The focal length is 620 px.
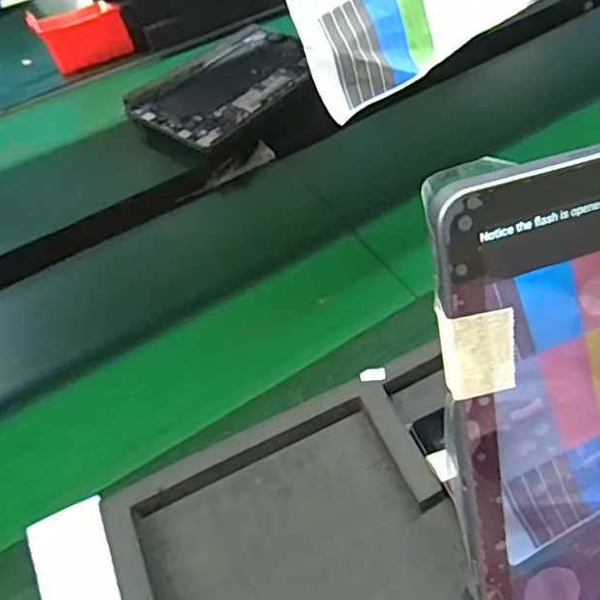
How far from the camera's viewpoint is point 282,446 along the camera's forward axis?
1.706ft

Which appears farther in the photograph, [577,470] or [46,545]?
[46,545]

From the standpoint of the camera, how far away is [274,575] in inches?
18.06

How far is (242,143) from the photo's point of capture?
31.83 inches

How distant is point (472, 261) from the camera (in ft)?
0.46

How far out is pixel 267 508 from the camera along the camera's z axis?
49.0 cm

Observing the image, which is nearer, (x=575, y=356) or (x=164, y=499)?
(x=575, y=356)

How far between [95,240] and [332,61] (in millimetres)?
495

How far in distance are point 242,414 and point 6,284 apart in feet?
1.11

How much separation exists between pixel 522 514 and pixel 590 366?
0.05 meters

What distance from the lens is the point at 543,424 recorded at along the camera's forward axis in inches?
6.59

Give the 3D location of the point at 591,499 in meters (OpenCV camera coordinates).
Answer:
(0.094, 0.065, 0.185)

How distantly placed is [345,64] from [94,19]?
76.8 centimetres

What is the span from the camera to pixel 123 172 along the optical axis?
0.90 meters

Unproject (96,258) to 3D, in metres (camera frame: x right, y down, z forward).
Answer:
(-0.224, -0.047, 0.767)

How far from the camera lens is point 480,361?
0.501 feet

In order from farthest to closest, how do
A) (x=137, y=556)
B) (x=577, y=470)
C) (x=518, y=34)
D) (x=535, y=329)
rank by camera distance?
(x=518, y=34), (x=137, y=556), (x=577, y=470), (x=535, y=329)

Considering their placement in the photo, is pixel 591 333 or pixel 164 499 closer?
pixel 591 333

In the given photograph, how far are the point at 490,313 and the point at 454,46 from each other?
0.32m

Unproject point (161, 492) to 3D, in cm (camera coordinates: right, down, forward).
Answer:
(-10.0, 14.8, 49.8)

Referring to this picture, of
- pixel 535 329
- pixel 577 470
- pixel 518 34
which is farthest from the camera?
pixel 518 34

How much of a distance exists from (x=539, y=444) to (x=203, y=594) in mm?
361

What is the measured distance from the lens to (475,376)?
15.4 cm
